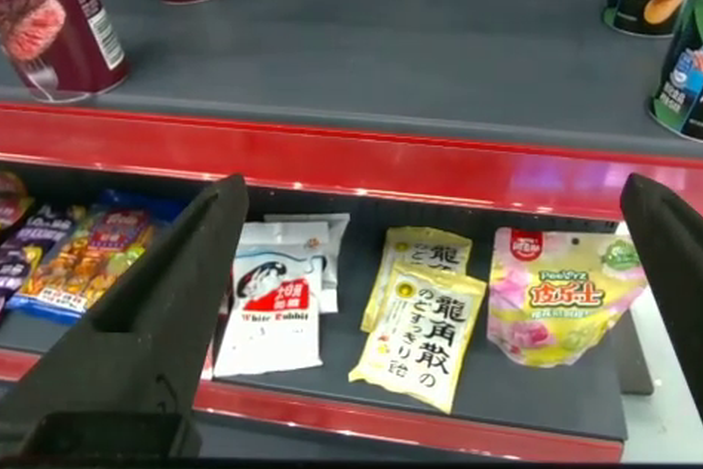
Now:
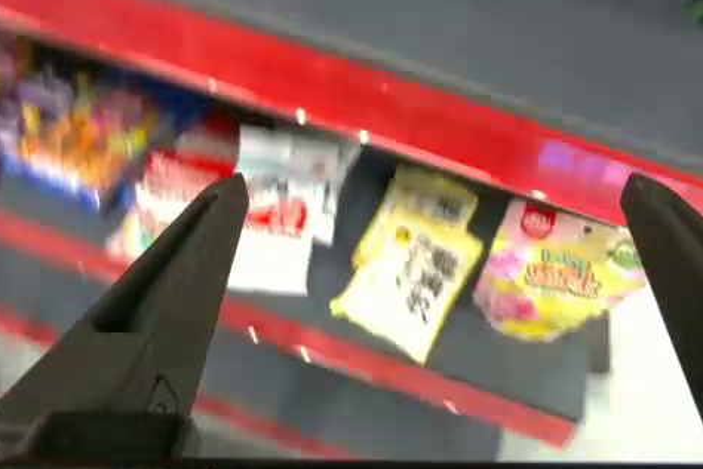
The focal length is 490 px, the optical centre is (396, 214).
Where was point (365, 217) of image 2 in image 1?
[367, 283]
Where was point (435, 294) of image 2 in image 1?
[449, 343]
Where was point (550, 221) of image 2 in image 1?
[538, 242]
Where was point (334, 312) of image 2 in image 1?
[352, 378]
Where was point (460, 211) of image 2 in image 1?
[456, 257]
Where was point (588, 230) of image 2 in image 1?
[576, 241]
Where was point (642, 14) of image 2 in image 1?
[560, 33]
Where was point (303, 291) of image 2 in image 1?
[318, 363]
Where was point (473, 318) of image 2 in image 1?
[491, 356]
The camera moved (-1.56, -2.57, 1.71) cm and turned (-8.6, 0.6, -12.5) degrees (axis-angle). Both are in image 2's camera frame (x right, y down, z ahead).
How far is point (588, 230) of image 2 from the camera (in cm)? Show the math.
Same point in image 1: (576, 241)
Lens distortion: small
With the camera's turn undone = (576, 241) rotated by (8.6, -0.6, 12.5) degrees = (568, 206)
Disparity in y = 206 − 230 = -24 px
Pixels from centre = 206 − 214 = -8 px
Depth = (focal length × move down − pixels from centre × move ahead) / disparity = (490 × (-2.57) − (-8) × 1.71) / (-24) = (-1259.3 − (-13.68)) / (-24) = -1245.62 / (-24) = 51.9 cm
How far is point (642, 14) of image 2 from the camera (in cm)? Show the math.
Same point in image 1: (560, 33)
Lens distortion: small
With the camera's turn undone = (560, 33) rotated by (8.6, -0.6, 12.5) degrees = (610, -11)
Disparity in x = 610 − 642 = -32 px
Pixels from centre = 610 − 396 = 214 px
Depth = (focal length × move right − pixels from centre × move ahead) / disparity = (490 × (-1.56) − 214 × 1.71) / (-32) = (-764.4 − 365.94) / (-32) = -1130.34 / (-32) = 35.3 cm
